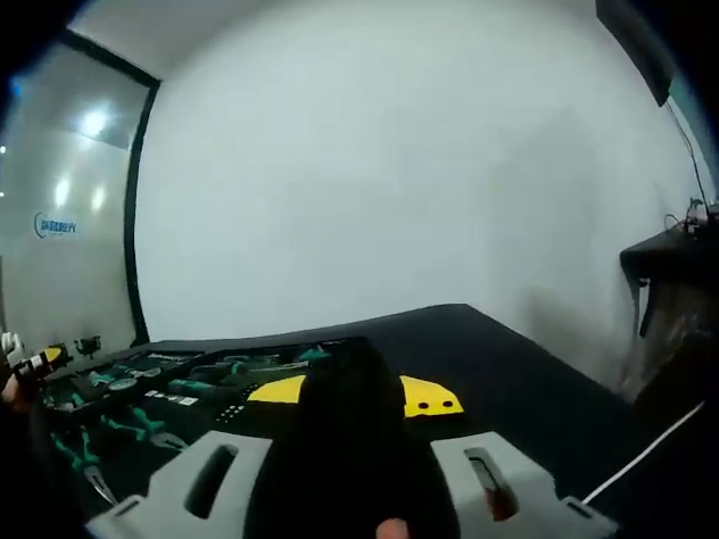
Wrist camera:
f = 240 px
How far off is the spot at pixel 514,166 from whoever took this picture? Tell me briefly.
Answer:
The estimated depth of the spot at pixel 514,166 from the camera is 511 mm.
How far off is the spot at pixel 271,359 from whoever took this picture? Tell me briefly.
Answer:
The estimated depth of the spot at pixel 271,359 from the camera is 306 mm.
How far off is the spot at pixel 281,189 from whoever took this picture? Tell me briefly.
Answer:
The estimated depth of the spot at pixel 281,189 from the camera is 616 mm.
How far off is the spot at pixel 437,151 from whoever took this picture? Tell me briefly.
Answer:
The estimated depth of the spot at pixel 437,151 from the camera is 545 mm.
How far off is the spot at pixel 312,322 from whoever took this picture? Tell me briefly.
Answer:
The estimated depth of the spot at pixel 312,322 from the camera is 622 mm.
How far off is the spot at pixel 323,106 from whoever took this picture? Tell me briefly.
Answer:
The estimated depth of the spot at pixel 323,106 from the camera is 582 mm.
